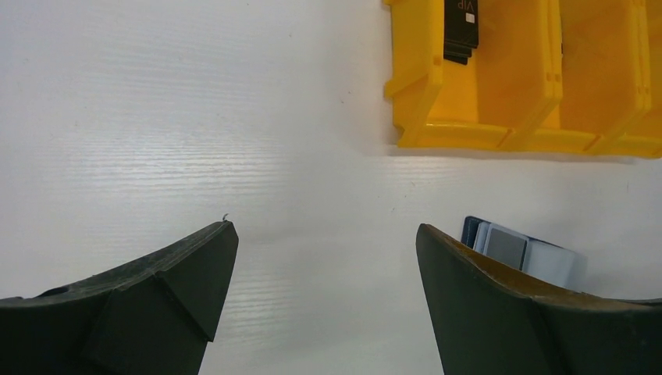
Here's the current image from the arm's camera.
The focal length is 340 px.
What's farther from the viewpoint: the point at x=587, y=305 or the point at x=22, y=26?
Probably the point at x=22, y=26.
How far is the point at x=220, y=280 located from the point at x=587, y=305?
About 11.5 cm.
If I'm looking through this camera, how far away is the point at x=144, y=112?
24.5 cm, roughly.
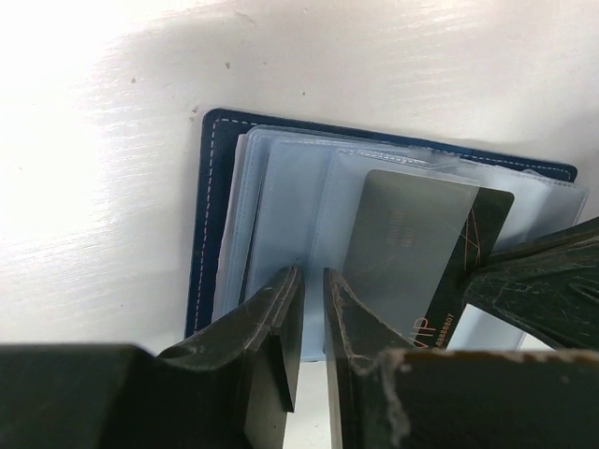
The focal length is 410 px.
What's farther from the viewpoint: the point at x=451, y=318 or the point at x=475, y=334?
Probably the point at x=475, y=334.
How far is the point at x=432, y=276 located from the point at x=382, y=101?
About 6.9 cm.
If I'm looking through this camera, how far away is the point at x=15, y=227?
13.1 cm, roughly.
